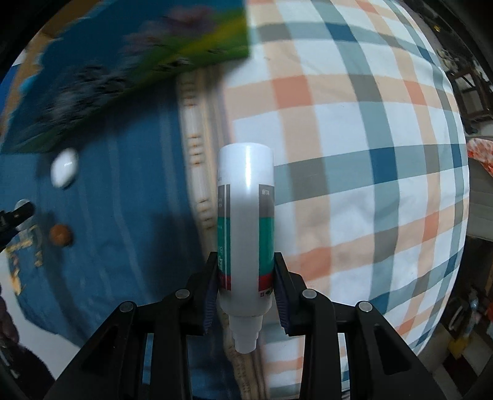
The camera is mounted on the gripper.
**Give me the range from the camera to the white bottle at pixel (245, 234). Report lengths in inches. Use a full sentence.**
In this image, the depth of the white bottle at pixel (245, 234) is roughly 3.8in.

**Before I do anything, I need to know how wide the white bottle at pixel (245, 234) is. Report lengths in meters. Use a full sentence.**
From the image, the width of the white bottle at pixel (245, 234) is estimated at 0.031m.

